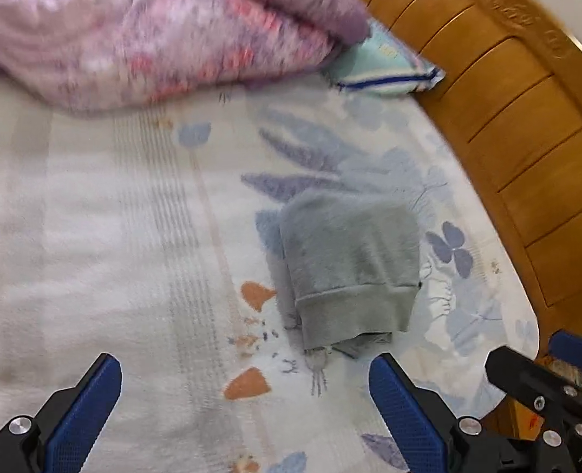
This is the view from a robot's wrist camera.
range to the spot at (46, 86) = 441 mm
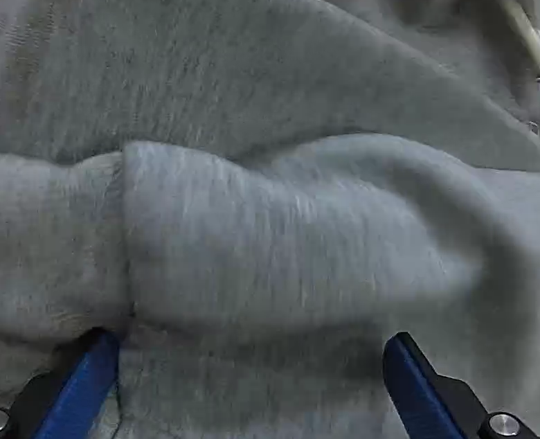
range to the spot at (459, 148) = 133 mm
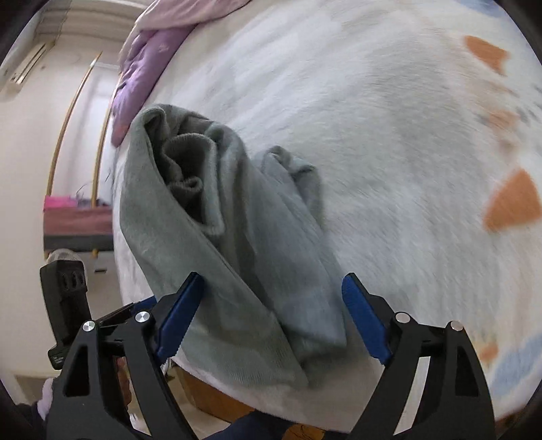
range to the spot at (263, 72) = 249 mm
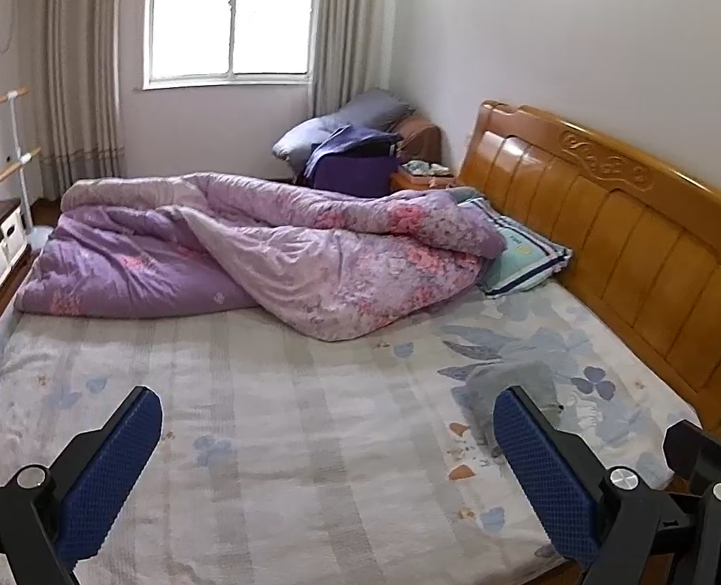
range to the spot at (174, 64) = 2894 mm
